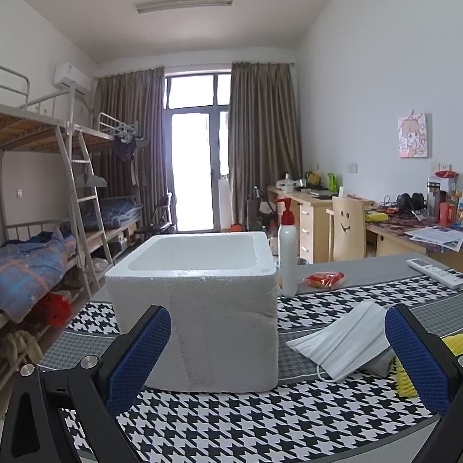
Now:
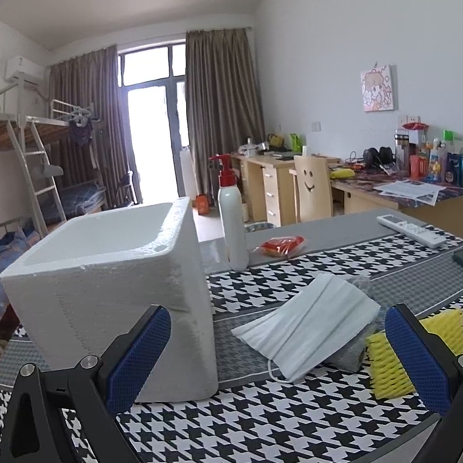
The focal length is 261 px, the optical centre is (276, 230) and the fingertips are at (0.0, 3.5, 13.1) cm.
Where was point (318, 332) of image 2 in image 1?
[359, 344]
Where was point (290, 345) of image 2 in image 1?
[335, 354]
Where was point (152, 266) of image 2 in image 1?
[260, 282]
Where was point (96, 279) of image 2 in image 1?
[212, 288]
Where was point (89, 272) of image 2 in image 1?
[207, 282]
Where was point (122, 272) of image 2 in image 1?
[235, 284]
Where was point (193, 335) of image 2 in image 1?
[274, 336]
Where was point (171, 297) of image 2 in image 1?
[268, 305]
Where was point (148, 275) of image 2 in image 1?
[255, 288]
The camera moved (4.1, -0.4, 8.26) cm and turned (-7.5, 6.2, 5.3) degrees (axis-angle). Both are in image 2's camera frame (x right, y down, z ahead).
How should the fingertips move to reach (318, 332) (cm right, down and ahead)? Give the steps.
Same point in image 1: (359, 344)
Lens distortion: too large to triangulate
Depth by eye ≈ 23.1 cm
Right of the camera ≈ 4.0 cm
Down from the camera ≈ 9.6 cm
From the fingertips = (right, down, depth) − fingertips = (4.0, 9.6, 23.1) − (0.0, 3.5, 13.1) = (4.0, 6.1, 10.0) cm
Between the fingers? no
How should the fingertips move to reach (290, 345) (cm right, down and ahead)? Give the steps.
Same point in image 1: (335, 354)
Lens distortion: too large to triangulate
Depth by eye ≈ 24.1 cm
Right of the camera ≈ 1.3 cm
Down from the camera ≈ 11.4 cm
From the fingertips = (right, down, depth) − fingertips = (1.3, 11.4, 24.1) − (0.0, 3.5, 13.1) = (1.3, 7.9, 11.0) cm
Between the fingers? no
